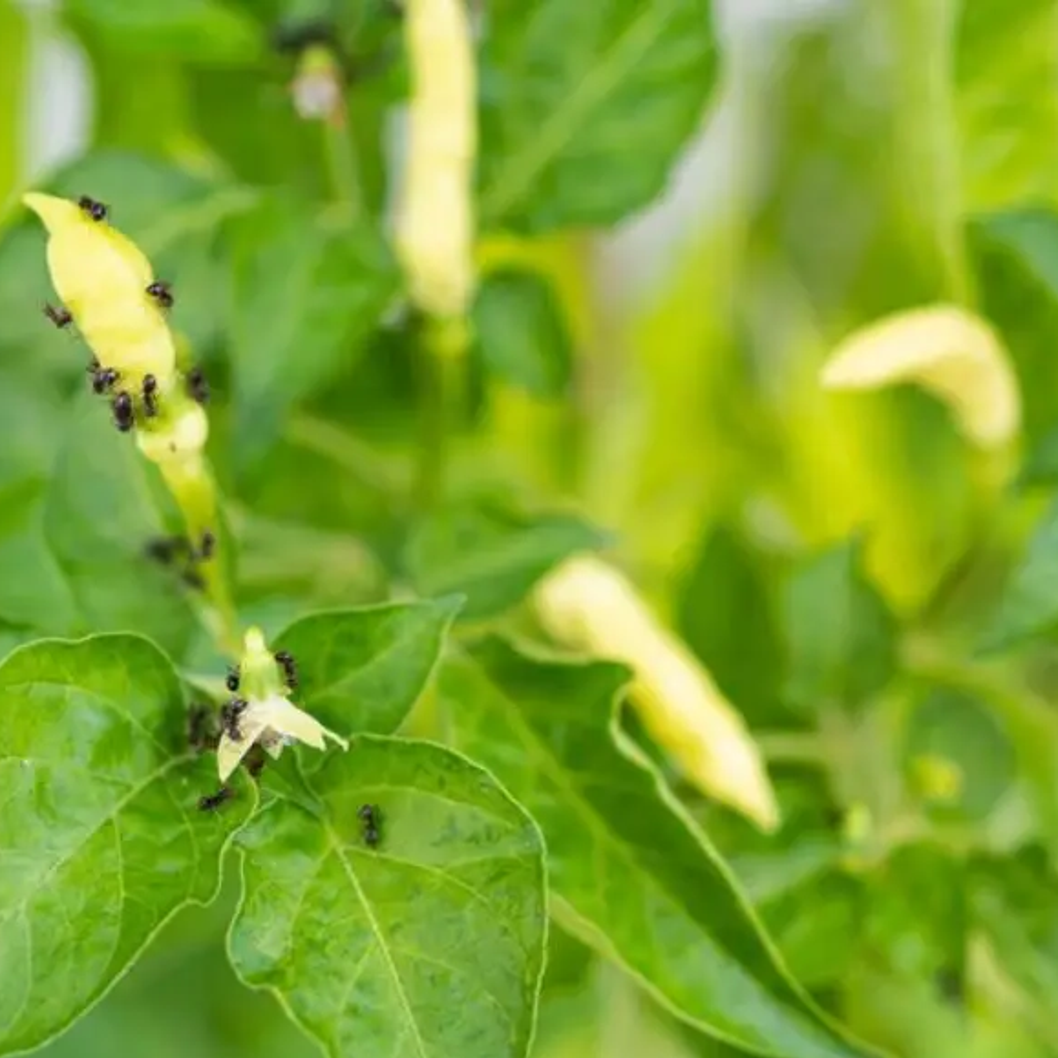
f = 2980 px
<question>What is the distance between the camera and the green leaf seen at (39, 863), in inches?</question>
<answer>Roughly 9in.</answer>
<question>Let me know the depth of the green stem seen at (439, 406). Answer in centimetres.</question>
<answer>Roughly 31cm.</answer>
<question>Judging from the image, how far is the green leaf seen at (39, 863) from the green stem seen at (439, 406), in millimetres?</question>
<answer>Roughly 96mm.</answer>
